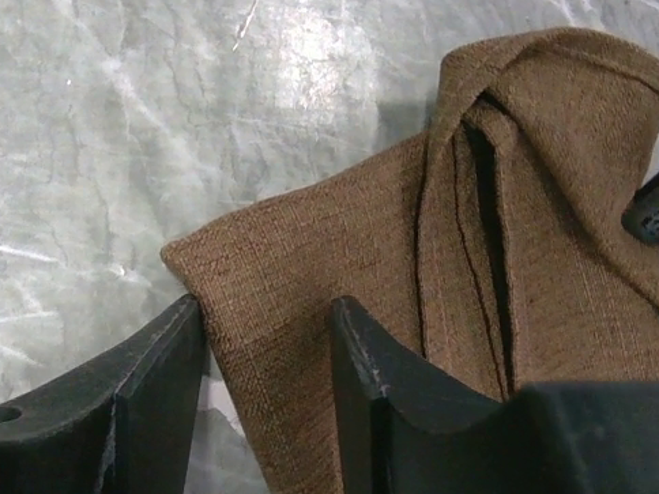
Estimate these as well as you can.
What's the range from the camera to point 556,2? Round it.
Approx. 21 cm
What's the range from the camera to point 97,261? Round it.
Approx. 14 cm
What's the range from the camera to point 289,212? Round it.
Approx. 15 cm
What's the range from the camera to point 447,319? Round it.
Approx. 17 cm
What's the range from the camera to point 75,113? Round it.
Approx. 14 cm
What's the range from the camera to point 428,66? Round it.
Approx. 19 cm
